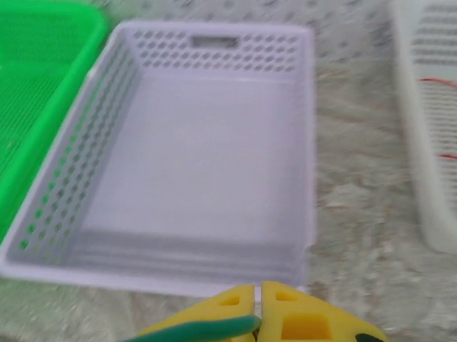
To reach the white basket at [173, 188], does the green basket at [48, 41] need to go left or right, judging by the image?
right
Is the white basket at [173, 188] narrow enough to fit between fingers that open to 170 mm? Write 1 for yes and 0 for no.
0
